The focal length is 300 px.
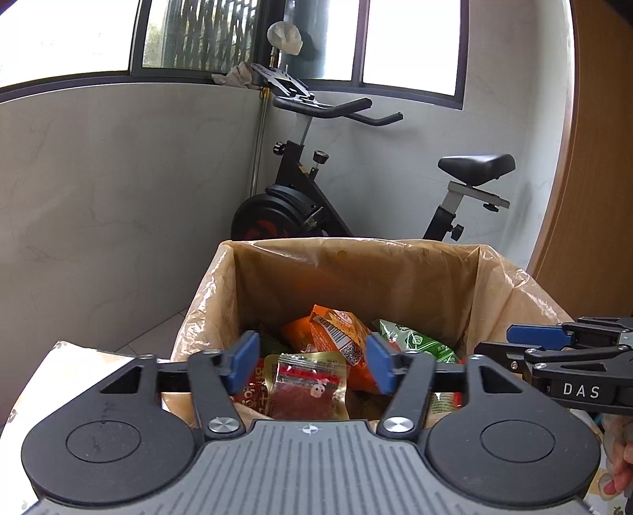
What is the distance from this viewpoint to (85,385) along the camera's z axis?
31.3 centimetres

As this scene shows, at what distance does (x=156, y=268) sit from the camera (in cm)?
108.6

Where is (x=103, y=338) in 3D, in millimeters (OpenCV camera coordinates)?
(-807, 276, 930)

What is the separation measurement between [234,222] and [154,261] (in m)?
0.391

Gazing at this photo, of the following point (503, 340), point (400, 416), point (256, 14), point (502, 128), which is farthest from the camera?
point (256, 14)

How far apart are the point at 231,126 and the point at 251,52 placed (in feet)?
1.768

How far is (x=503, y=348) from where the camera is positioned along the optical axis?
17.0 centimetres

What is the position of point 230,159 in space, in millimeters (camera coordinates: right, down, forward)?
(-366, -484, 1247)

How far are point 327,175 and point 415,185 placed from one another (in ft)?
1.313

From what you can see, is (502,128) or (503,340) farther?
(502,128)

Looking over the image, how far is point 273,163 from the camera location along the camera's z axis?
1.371m

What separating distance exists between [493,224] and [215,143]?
3.789 feet

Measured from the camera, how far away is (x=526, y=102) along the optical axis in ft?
2.378

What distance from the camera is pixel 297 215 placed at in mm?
1100

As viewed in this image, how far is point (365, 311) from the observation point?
1.072 feet

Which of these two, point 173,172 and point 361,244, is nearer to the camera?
point 361,244

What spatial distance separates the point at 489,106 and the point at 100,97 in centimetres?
131.6

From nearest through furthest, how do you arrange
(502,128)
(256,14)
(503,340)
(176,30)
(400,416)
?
(400,416), (503,340), (502,128), (176,30), (256,14)

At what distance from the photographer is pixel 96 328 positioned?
2.927 feet

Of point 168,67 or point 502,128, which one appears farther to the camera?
point 168,67

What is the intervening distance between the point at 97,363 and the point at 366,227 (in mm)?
1129

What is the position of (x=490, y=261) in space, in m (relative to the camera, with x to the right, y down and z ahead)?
(0.204, -0.007, 0.298)

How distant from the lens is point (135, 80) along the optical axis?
2.671ft
